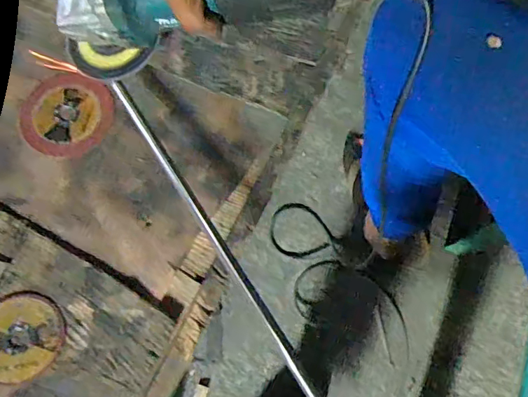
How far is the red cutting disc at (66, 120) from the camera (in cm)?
49.8
